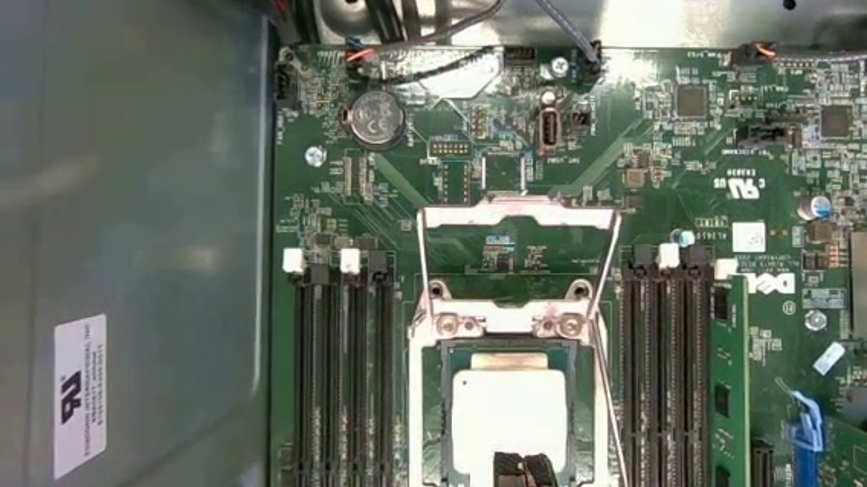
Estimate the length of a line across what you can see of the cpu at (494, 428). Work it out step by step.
Real size ~ 4.3 cm
Edge pixels: (451, 428), (567, 428)
Size in the image = 567 - 451 = 116 px
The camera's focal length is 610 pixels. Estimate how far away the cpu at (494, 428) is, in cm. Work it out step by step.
Depth = focal length * real size / size in the image = 610 * 4.3 / 116 = 22.6 cm
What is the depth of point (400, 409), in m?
0.23
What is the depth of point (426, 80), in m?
0.24
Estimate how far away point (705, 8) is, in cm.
25.4
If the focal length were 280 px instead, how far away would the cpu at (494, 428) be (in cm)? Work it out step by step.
Depth = focal length * real size / size in the image = 280 * 4.3 / 116 = 10.4 cm
